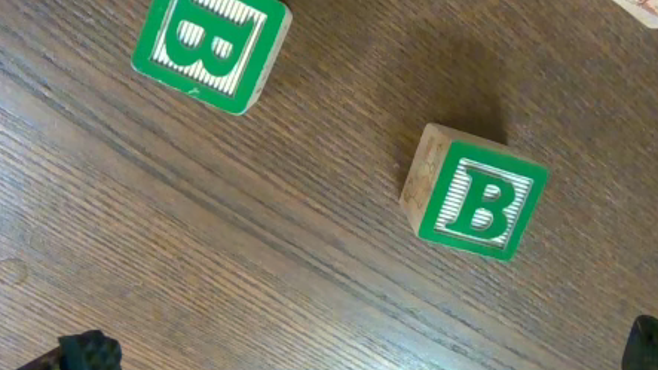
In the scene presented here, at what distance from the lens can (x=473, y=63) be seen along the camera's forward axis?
0.151 m

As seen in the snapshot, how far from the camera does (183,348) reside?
17.8 centimetres

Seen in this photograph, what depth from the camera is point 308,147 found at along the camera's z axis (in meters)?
0.158

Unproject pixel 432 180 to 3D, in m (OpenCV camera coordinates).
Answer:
(0.029, -0.001, 0.132)

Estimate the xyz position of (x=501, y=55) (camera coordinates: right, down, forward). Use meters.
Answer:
(0.055, -0.041, 0.151)

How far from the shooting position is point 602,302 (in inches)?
6.94

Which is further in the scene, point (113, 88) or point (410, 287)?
point (410, 287)

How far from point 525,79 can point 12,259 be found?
0.181m

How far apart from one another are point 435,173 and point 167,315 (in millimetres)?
109

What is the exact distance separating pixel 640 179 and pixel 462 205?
7.9 centimetres

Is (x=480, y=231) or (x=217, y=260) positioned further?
(x=217, y=260)

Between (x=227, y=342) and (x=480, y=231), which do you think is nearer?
(x=480, y=231)

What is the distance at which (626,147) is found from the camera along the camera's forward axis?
0.524 ft

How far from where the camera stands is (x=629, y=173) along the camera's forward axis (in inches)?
6.39

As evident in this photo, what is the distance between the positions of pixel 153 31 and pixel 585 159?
140mm

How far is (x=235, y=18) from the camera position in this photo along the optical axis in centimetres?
11.9

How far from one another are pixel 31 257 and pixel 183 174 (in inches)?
2.36

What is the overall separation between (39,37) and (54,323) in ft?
0.317

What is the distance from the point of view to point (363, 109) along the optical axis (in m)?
0.155

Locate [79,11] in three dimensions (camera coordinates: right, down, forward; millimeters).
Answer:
(-73, -51, 146)

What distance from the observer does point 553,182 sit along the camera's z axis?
0.534 feet
